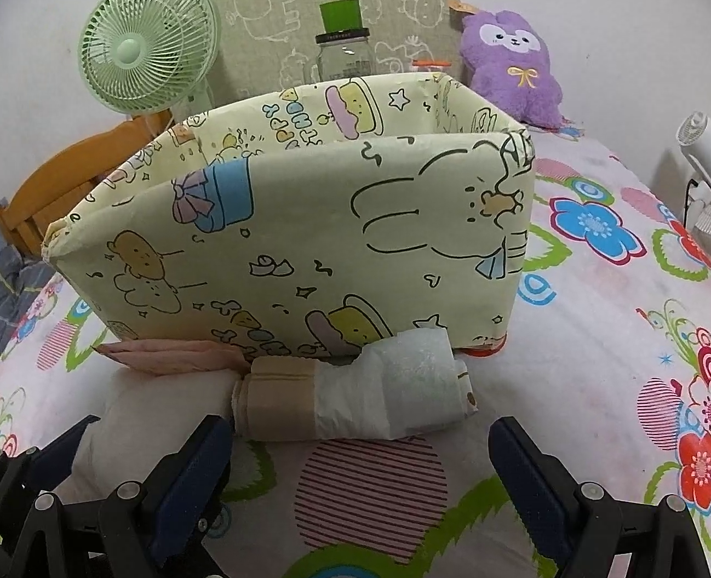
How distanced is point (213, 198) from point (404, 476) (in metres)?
0.115

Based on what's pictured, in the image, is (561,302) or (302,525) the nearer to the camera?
(302,525)

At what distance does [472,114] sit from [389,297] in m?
0.083

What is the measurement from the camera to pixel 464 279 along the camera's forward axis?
0.112 m

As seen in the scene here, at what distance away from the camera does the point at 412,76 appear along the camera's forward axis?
188 mm

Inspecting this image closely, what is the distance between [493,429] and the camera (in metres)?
0.101

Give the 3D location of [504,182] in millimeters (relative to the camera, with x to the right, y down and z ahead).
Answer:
(41, -31, 85)

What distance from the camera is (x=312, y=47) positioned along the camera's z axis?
0.463 meters

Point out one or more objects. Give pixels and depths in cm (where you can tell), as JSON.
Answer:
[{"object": "box", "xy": [307, 236], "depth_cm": 10.2}, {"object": "purple plush", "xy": [512, 61], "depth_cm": 34.0}, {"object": "green lid", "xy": [341, 15]}, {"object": "roll", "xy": [362, 389], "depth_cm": 11.9}, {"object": "green fan", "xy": [143, 50]}]

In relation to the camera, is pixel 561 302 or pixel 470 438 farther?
pixel 561 302

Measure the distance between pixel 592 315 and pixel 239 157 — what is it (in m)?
0.243

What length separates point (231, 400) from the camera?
0.408 ft

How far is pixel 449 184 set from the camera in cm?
8.7

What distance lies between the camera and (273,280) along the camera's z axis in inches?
4.51

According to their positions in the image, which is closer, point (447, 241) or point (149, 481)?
point (149, 481)

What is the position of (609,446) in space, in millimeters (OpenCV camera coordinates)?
(106, 61, 99)

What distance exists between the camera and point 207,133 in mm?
213

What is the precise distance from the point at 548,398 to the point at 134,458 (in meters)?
0.173
